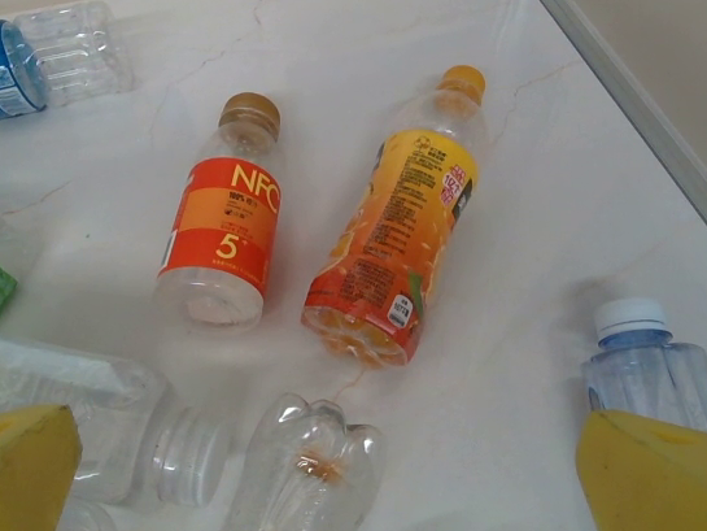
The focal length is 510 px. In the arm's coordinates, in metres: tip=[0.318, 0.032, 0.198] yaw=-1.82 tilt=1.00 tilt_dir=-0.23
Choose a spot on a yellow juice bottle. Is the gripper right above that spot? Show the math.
Yellow juice bottle: at (393, 246)
Going straight down, the gripper lands at: (335, 499)
Error right in the image ≈ 0.031 m
Error up in the image ≈ 0.116 m
Image right, in the arm's axes = (cos(yaw), sin(yaw)) = (cos(-1.82), sin(-1.82)) = (-0.247, -0.969)
Image up, in the arm's axes = (-sin(yaw), cos(yaw)) = (0.969, -0.247)
Move = error right * image right + error up * image up = 0.031 * (-0.247, -0.969) + 0.116 * (0.969, -0.247) = (0.105, -0.059) m
Goal = tip + move = (0.318, 0.032) + (0.105, -0.059) = (0.423, -0.027) m
Length of the move = sqrt(0.105^2 + (-0.059)^2) = 0.120 m
Lined up (within 0.02 m)? 0.120 >= 0.02, so no
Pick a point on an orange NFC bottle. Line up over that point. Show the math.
Orange NFC bottle: at (225, 233)
Going straight down, the gripper lands at: (335, 499)
Error right in the image ≈ -0.056 m
Error up in the image ≈ 0.125 m
Image right, in the arm's axes = (cos(yaw), sin(yaw)) = (cos(-1.82), sin(-1.82)) = (-0.247, -0.969)
Image up, in the arm's axes = (-sin(yaw), cos(yaw)) = (0.969, -0.247)
Move = error right * image right + error up * image up = -0.056 * (-0.247, -0.969) + 0.125 * (0.969, -0.247) = (0.135, 0.023) m
Goal = tip + move = (0.318, 0.032) + (0.135, 0.023) = (0.453, 0.055) m
Length of the move = sqrt(0.135^2 + 0.023^2) = 0.137 m
Lined up before the move (within 0.02 m)? 0.137 >= 0.02, so no
